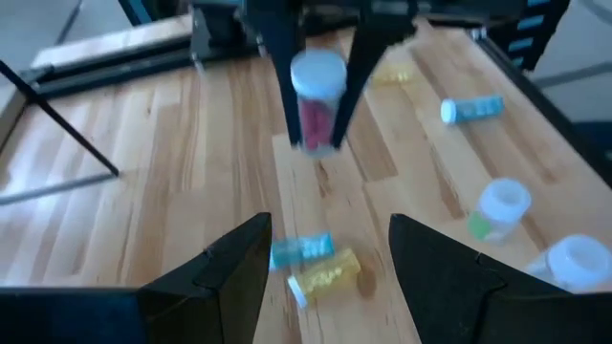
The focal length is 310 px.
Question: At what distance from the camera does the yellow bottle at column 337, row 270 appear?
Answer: Approx. 28.0 cm

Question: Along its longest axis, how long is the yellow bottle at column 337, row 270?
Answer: Approx. 6.3 cm

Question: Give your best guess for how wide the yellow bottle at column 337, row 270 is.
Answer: Approx. 2.5 cm

